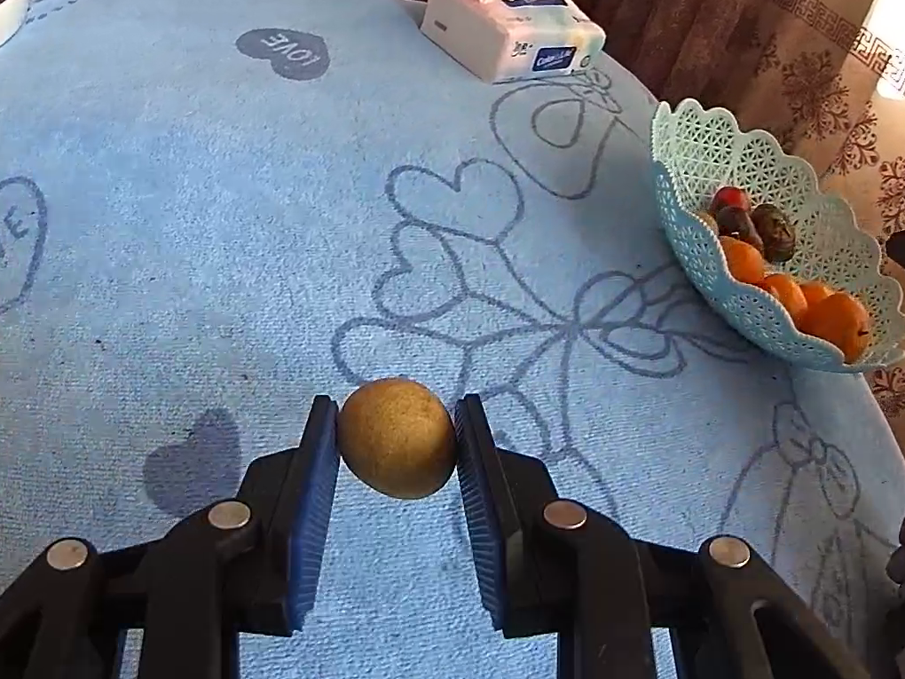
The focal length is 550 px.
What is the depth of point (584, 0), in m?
1.10
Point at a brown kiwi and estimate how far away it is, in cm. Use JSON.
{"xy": [397, 437], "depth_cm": 10.5}
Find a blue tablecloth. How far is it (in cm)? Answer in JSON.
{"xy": [135, 237], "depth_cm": 20.1}
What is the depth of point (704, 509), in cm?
17.6
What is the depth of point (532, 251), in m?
0.25
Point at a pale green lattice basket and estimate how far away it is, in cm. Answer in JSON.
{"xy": [757, 165], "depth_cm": 33.4}
